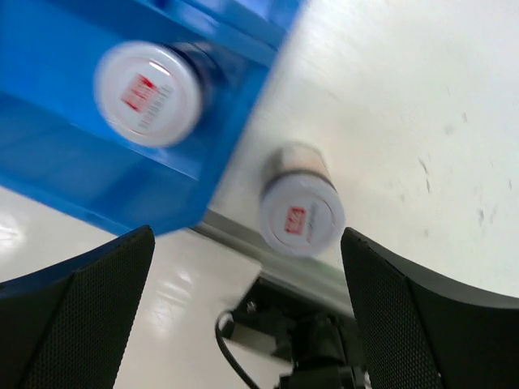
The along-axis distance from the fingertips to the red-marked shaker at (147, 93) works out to 86 mm.
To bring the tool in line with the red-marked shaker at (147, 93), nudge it left.
